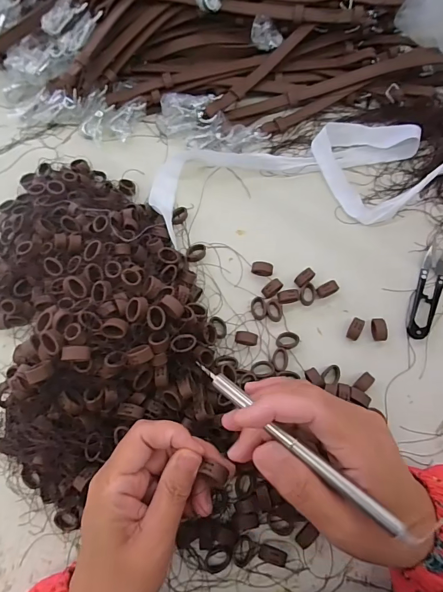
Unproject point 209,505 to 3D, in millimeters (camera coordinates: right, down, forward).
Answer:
(-8, 137, 244)

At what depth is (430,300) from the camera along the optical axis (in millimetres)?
352

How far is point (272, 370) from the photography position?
1.109 feet

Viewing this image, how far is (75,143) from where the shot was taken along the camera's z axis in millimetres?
445

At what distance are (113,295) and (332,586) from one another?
0.28 metres

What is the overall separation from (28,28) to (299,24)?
1.052 feet

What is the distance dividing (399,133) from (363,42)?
0.13m

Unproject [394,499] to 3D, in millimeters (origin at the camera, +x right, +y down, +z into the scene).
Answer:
(91, 107, 196)

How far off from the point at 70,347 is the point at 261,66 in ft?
1.24

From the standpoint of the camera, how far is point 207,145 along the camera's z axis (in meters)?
0.43

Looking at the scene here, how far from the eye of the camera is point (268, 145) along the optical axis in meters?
0.43

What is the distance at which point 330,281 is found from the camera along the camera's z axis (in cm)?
36.0

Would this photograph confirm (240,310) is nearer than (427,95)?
Yes

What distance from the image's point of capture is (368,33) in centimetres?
43.7

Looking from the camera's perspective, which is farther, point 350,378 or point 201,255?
point 201,255

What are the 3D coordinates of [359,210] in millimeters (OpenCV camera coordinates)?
(142, -89, 385)

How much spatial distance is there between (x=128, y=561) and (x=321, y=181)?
0.37m

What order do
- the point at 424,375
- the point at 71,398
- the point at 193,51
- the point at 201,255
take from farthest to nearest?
the point at 193,51 → the point at 201,255 → the point at 424,375 → the point at 71,398

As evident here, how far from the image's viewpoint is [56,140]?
45.1 centimetres

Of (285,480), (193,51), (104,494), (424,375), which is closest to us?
(285,480)

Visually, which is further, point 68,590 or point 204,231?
point 204,231

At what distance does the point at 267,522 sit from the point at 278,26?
521 millimetres

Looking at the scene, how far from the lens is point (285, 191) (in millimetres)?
408
